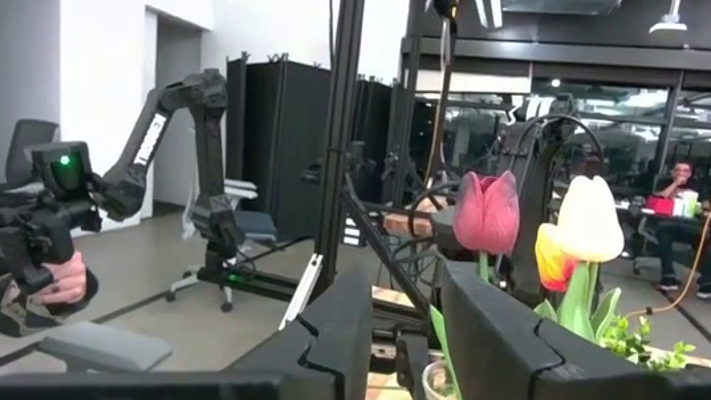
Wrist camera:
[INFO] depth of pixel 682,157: 402.6 cm.
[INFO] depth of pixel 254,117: 371.7 cm.
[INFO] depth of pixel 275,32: 454.7 cm.
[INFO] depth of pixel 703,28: 368.2 cm.
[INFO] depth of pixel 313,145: 363.8 cm.
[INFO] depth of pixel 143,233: 424.2 cm.
